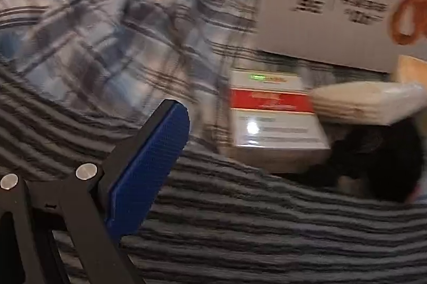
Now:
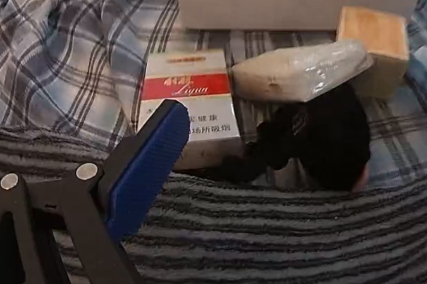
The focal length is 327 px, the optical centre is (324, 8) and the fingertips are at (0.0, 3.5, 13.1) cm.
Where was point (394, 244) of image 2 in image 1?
out of view
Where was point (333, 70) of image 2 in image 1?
[406, 104]
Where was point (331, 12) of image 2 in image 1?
[388, 57]
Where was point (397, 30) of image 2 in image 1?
out of view
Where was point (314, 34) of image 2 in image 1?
[367, 74]
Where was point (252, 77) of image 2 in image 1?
[333, 101]
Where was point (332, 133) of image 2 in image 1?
[400, 156]
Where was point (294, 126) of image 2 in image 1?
[364, 145]
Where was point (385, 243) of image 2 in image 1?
out of view
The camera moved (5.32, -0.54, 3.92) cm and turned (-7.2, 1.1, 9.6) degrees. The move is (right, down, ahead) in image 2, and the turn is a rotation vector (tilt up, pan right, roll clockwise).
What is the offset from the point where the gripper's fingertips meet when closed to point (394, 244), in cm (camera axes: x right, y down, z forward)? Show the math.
Match in image 1: out of view, so can't triangulate
Depth by eye ≈ 12.8 cm
Right of the camera ≈ 3.5 cm
Down from the camera ≈ 11.8 cm
From the fingertips = (right, down, depth) - fingertips = (3.5, 11.8, 12.8) - (0.0, 3.5, 13.1) = (3.5, 8.3, -0.3) cm
Between the fingers? no
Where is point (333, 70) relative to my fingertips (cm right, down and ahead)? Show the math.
Match in image 1: (406, 104)
Lens distortion: too large to triangulate
Depth by eye ≈ 17.1 cm
Right of the camera = (x - centre x) * depth / focal length = (333 - 324) * 17.1 / 327 = 0.5 cm
Down from the camera = (y - centre y) * depth / focal length = (70 - 8) * 17.1 / 327 = 3.2 cm
From the fingertips = (right, down, depth) - fingertips = (0.5, 3.2, 17.1) - (0.0, 3.5, 13.1) = (0.5, -0.3, 4.0) cm
Between the fingers? no
